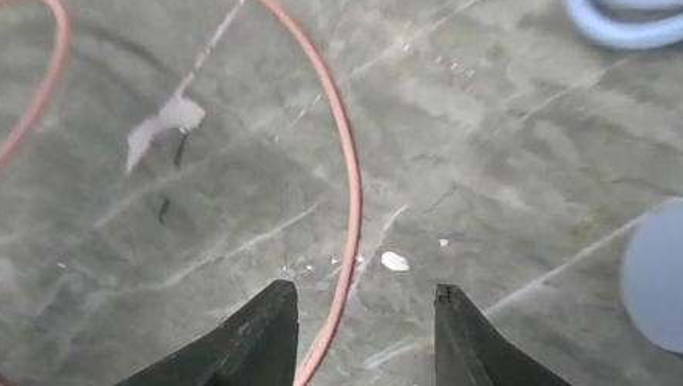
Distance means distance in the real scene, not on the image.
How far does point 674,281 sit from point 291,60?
12.2 centimetres

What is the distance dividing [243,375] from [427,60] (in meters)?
0.123

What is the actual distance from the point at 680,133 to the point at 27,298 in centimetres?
20.9

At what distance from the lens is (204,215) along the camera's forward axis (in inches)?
8.29

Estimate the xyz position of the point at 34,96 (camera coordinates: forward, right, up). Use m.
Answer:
(0.224, -0.099, 0.031)

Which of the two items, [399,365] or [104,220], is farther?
[104,220]

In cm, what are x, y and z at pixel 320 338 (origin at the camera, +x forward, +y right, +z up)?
(20.1, -0.6, -4.4)

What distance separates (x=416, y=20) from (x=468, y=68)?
0.021 metres

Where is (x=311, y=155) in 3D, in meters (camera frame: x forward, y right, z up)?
(0.201, -0.009, 0.011)

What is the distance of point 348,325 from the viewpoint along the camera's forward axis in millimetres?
200

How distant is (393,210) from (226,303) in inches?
2.36

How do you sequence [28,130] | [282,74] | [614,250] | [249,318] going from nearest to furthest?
[249,318] < [614,250] < [282,74] < [28,130]

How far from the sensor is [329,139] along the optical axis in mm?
200

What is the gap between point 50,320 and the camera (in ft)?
0.740

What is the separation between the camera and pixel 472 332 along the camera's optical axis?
0.107 meters

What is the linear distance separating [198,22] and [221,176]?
48 mm

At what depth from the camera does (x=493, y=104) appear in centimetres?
18.8

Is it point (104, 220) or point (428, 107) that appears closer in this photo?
point (428, 107)

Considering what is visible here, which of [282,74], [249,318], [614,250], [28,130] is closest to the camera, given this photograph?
[249,318]

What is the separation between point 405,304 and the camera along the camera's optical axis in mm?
196

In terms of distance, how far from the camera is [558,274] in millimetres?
184

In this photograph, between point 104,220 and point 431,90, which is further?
point 104,220

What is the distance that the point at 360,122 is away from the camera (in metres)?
0.197
